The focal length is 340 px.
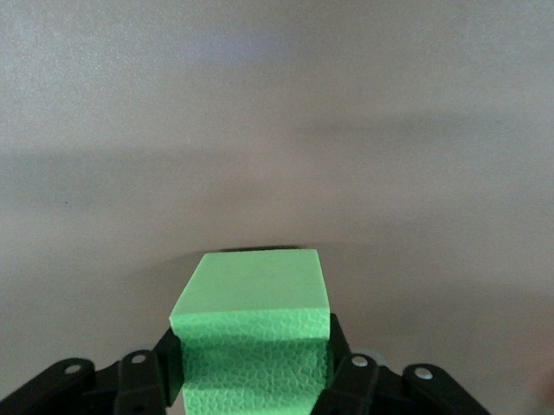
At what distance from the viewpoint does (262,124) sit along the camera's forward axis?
16.7 cm

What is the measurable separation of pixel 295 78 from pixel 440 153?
0.086 metres

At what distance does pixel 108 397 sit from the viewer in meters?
0.103

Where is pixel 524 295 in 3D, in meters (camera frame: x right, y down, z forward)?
(0.153, 0.053, 0.208)

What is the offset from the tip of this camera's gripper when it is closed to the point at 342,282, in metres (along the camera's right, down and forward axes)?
(0.047, -0.020, 0.034)

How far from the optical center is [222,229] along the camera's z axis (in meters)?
0.184

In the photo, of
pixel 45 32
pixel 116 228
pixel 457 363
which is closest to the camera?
pixel 45 32

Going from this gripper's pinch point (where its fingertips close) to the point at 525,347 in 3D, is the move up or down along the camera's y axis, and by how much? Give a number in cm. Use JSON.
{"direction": "down", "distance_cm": 2.9}

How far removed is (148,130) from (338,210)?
0.106 metres

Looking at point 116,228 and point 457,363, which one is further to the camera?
point 457,363

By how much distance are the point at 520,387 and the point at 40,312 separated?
318mm

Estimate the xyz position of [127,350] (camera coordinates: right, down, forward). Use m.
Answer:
(-0.094, 0.087, 0.207)

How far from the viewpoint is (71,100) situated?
0.159 metres

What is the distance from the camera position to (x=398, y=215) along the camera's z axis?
0.187 meters

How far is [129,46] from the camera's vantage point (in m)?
0.153

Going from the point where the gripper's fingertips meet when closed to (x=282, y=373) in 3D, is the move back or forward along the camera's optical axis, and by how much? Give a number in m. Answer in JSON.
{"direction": "back", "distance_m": 0.037}

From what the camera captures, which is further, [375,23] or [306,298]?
[375,23]

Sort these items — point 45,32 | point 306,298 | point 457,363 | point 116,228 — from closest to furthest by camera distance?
point 306,298 → point 45,32 → point 116,228 → point 457,363

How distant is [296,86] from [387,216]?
8.5 cm

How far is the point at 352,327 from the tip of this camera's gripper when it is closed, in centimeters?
7.2

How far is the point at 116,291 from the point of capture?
193 mm

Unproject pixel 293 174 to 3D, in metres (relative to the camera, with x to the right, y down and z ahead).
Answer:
(0.007, -0.019, 0.176)

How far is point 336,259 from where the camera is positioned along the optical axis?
0.635 ft

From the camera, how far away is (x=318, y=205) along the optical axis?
0.597ft

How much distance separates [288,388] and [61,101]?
0.165 metres

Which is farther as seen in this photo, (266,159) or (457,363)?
(457,363)

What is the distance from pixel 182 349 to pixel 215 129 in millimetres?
102
